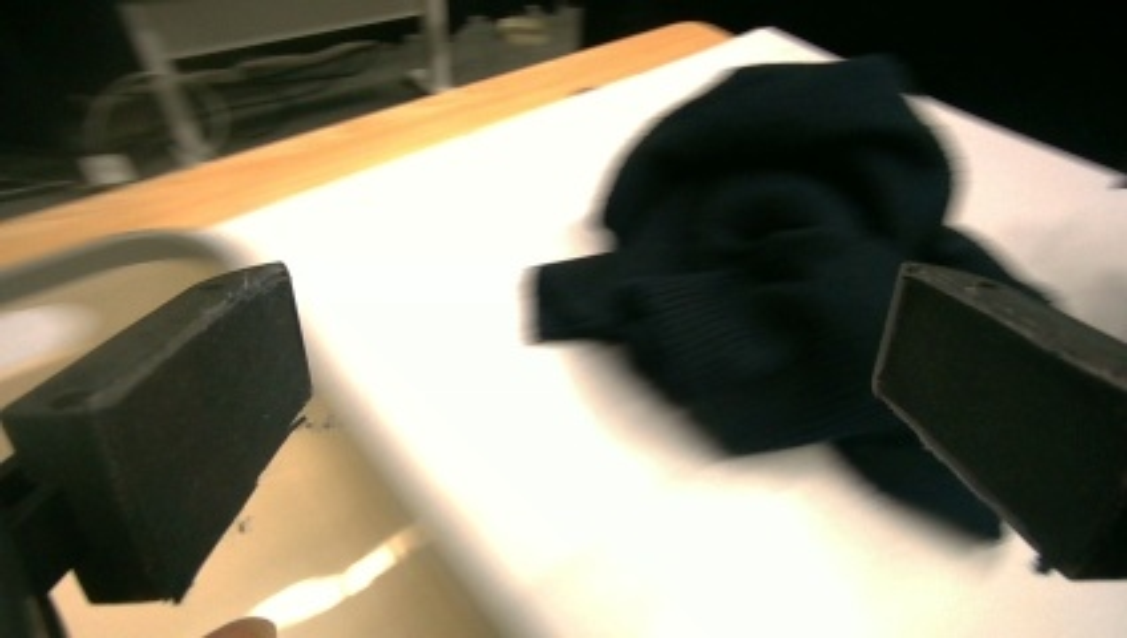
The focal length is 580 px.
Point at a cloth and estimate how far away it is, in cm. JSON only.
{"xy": [782, 280], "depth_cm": 24.9}
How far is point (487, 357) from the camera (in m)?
0.297
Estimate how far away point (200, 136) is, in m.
1.551
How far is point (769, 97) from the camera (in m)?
0.267
